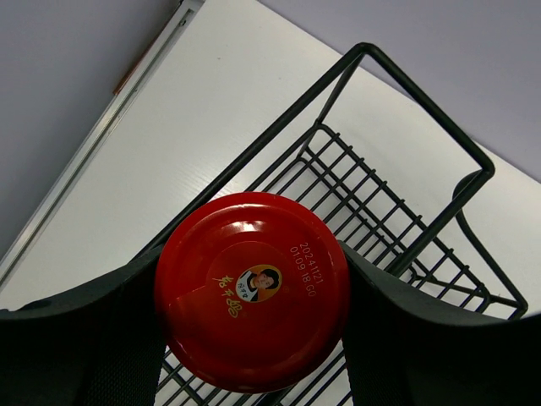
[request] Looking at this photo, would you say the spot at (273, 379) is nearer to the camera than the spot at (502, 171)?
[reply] Yes
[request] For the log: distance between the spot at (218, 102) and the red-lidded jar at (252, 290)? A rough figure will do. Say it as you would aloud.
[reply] Thirteen inches
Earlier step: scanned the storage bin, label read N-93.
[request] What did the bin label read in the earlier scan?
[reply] N-93
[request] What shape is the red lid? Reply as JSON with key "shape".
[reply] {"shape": "round"}
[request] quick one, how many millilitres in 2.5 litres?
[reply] 2500 mL
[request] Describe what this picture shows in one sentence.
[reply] A red-lidded jar sits between dark gripper fingers above a black wire basket on a white surface.
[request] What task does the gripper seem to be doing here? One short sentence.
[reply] It seems to be holding a jar over a wire basket, either placing it in or lifting it out.
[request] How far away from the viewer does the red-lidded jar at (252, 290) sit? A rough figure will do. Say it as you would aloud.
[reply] Four inches
